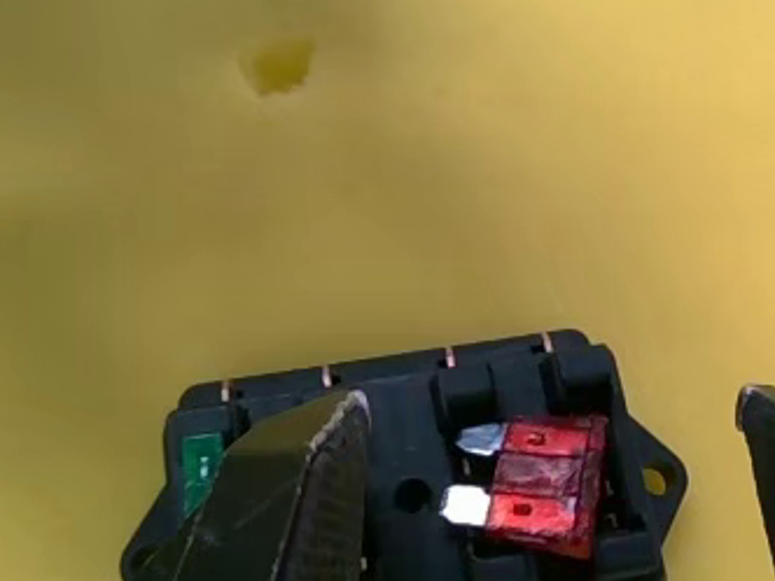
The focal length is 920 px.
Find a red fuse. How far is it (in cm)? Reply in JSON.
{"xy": [540, 507], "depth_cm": 11.5}
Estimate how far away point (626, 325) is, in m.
0.14
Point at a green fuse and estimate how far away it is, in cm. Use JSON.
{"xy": [199, 449], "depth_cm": 12.0}
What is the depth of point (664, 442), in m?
0.14
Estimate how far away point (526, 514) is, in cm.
11.4
